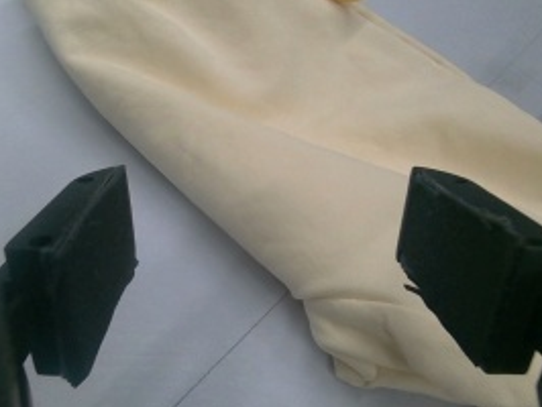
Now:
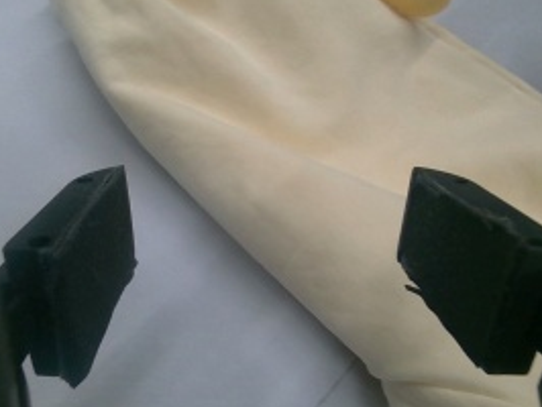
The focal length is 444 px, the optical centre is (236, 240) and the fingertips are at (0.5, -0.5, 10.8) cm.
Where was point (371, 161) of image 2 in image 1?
[306, 123]
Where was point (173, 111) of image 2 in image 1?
[123, 78]
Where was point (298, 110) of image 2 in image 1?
[237, 80]
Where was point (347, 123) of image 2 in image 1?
[282, 91]
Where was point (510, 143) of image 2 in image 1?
[428, 107]
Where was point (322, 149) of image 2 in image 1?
[260, 114]
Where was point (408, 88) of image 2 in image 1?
[339, 63]
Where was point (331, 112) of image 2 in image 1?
[266, 82]
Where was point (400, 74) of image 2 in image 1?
[332, 51]
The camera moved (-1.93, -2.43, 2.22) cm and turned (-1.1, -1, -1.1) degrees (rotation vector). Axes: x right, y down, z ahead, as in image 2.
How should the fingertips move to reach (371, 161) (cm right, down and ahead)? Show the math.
Match in image 1: (306, 123)
Lens distortion: small
Corrected for the turn = (306, 123) rotated by (1.1, 1, 1.1) degrees = (317, 115)
Disparity in x = 317 - 371 = -54 px
Pixels from centre = 317 - 236 = 81 px
Depth = (focal length · move right - pixels from centre · move ahead) / disparity = (444 · (-1.93) - 81 · 2.22) / (-54) = (-856.92 - 179.82) / (-54) = -1036.74 / (-54) = 19.2 cm
Right of the camera = (x - centre x) · depth / focal length = (371 - 236) · 19.2 / 444 = 5.8 cm
Down from the camera = (y - centre y) · depth / focal length = (161 - 240) · 19.2 / 444 = -3.4 cm
Offset = (right, down, depth) - fingertips = (5.8, -3.4, 19.2) - (0.5, -0.5, 10.8) = (5.3, -2.9, 8.4) cm
Between the fingers? no
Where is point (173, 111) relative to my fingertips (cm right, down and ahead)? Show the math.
Match in image 1: (123, 78)
Lens distortion: small
Corrected for the turn = (123, 78) rotated by (1.1, 1, 1.1) degrees = (134, 67)
Disparity in y = 67 - 111 = -44 px
Pixels from centre = 67 - 240 = -173 px
Depth = (focal length · move down - pixels from centre · move ahead) / disparity = (444 · (-2.43) - (-173) · 2.22) / (-44) = (-1078.92 - (-384.06)) / (-44) = -694.86 / (-44) = 15.8 cm
Right of the camera = (x - centre x) · depth / focal length = (173 - 236) · 15.8 / 444 = -2.2 cm
Down from the camera = (y - centre y) · depth / focal length = (111 - 240) · 15.8 / 444 = -4.6 cm
Offset = (right, down, depth) - fingertips = (-2.2, -4.6, 15.8) - (0.5, -0.5, 10.8) = (-2.7, -4.1, 5.0) cm
Between the fingers? no
